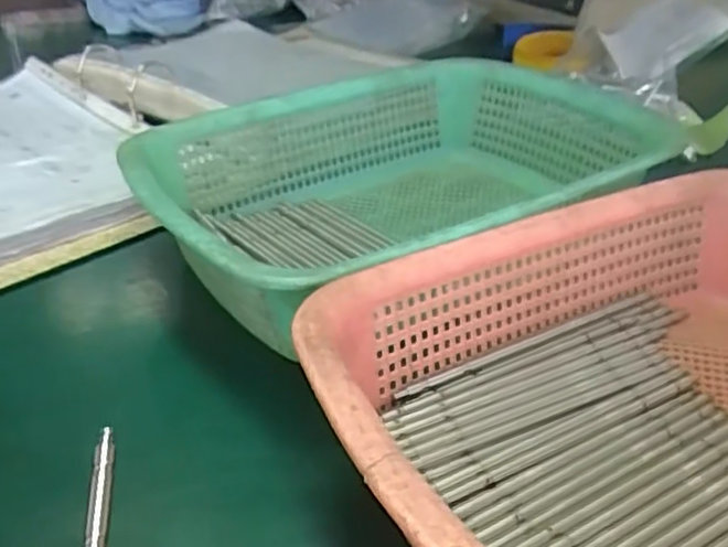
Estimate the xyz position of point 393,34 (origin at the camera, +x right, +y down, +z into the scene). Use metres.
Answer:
(0.037, -0.304, 0.904)

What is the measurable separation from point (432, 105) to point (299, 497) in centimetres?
34.0

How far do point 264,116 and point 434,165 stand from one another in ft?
0.476

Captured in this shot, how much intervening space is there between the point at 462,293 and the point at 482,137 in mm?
256

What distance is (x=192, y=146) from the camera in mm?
461

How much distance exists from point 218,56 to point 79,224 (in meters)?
0.355

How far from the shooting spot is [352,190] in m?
0.523

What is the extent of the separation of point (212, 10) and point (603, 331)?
0.816 m

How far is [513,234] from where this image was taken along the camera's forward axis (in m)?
0.332

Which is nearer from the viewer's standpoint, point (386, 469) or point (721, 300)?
point (386, 469)

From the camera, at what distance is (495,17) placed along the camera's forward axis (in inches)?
33.90

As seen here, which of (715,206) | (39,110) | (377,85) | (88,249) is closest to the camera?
(715,206)

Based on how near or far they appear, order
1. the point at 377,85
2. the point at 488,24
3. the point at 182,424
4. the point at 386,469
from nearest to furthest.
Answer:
the point at 386,469 → the point at 182,424 → the point at 377,85 → the point at 488,24

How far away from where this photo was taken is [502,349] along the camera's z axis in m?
0.342

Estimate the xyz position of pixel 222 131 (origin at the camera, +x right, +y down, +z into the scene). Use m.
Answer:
(-0.093, -0.093, 0.467)

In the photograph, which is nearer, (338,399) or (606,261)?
(338,399)

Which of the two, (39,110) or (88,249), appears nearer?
(88,249)

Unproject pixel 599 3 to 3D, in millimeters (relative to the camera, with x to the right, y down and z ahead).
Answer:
(236, -270, 711)

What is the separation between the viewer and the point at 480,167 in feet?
1.770

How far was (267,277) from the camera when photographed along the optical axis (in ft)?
0.983

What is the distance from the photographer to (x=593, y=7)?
2.331ft

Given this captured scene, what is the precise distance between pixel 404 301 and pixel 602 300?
0.123 meters

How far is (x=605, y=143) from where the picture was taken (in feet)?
1.497
